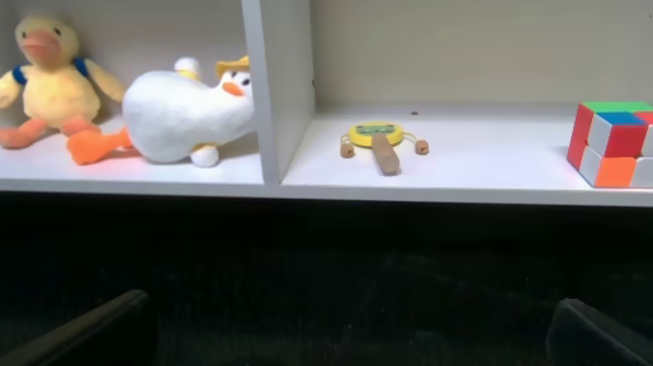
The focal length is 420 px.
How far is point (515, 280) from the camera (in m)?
0.35
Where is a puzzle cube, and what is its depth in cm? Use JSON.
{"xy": [627, 134], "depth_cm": 28.8}
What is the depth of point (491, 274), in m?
0.35
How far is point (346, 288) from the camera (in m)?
0.35
